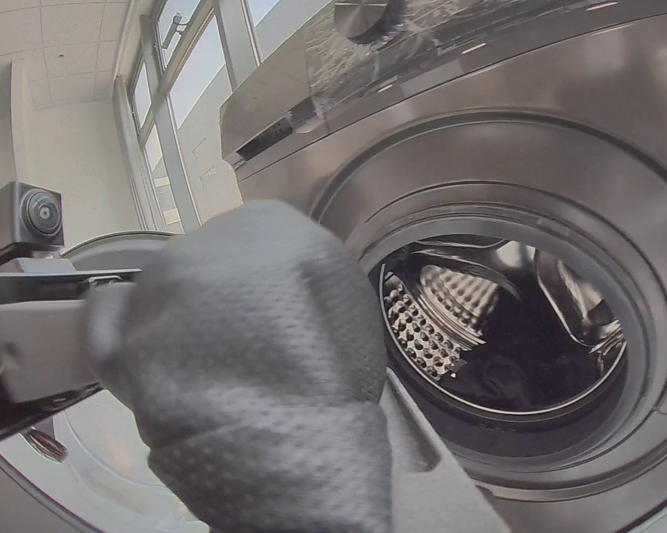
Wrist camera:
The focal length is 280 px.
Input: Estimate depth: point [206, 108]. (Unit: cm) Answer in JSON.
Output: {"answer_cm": 167}
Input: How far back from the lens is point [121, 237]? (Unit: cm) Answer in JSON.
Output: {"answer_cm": 28}
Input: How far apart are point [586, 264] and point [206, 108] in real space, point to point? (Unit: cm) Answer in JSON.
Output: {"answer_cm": 216}
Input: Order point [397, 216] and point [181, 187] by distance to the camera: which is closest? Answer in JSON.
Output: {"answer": "point [397, 216]"}
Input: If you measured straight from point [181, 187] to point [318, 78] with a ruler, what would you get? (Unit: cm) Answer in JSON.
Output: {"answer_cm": 250}
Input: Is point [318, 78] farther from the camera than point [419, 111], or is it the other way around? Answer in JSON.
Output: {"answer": "point [318, 78]"}
